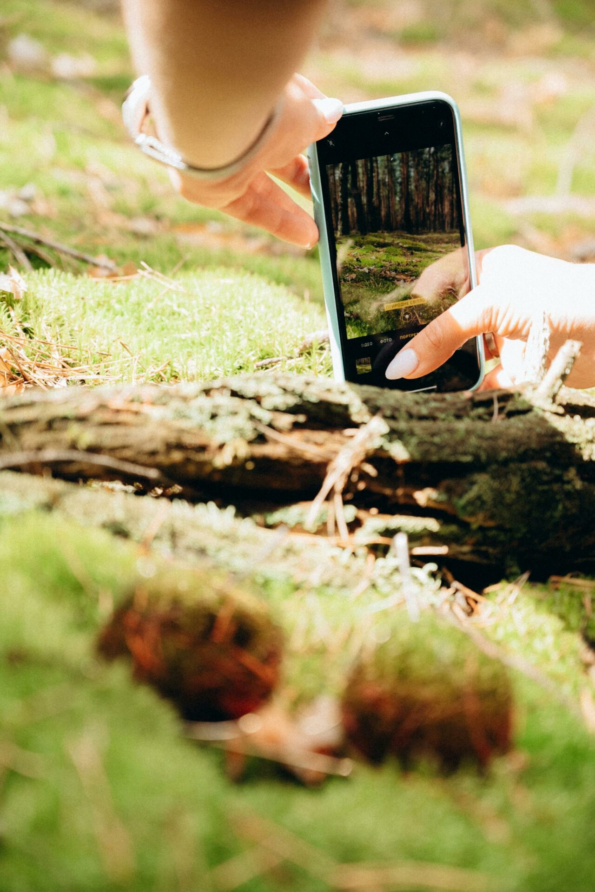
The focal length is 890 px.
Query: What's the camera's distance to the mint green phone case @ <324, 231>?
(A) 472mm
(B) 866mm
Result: (A) 472mm
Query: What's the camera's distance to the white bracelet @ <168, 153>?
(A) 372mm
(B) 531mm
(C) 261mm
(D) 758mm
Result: (A) 372mm
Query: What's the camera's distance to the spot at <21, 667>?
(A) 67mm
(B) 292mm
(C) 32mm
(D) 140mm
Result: (B) 292mm
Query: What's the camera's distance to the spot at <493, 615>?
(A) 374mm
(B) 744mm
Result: (A) 374mm
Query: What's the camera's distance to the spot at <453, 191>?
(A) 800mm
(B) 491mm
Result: (B) 491mm
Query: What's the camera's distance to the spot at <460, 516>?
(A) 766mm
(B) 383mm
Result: (B) 383mm
